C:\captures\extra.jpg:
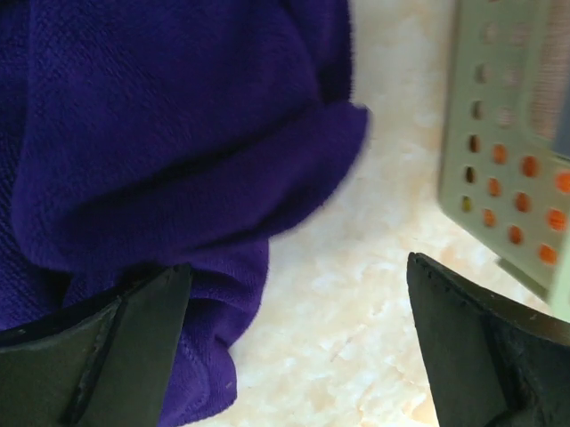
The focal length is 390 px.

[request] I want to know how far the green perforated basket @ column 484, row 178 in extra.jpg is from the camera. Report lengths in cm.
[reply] around 16.2 cm
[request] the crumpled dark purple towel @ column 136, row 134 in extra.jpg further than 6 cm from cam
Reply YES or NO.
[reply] YES
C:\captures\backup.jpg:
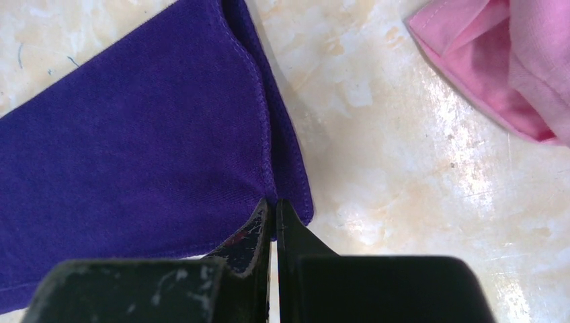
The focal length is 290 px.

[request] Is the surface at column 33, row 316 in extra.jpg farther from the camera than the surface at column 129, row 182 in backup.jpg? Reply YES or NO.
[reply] NO
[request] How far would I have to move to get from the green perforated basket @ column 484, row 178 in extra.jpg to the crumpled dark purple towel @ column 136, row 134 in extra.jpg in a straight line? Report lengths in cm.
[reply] around 13.8 cm
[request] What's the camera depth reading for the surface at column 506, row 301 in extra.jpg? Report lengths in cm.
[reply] around 9.6 cm
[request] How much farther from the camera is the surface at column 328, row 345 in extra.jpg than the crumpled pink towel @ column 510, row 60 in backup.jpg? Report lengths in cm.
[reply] 11.4 cm
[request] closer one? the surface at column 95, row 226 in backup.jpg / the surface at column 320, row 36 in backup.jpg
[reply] the surface at column 320, row 36 in backup.jpg
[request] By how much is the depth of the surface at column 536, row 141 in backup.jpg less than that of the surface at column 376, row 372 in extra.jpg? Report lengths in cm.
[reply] 11.9 cm
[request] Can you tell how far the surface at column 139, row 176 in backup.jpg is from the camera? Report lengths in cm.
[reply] around 20.0 cm
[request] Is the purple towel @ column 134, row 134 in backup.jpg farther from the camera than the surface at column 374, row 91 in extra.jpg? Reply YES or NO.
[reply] YES
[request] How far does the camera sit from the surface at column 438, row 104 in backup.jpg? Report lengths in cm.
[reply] around 14.2 cm
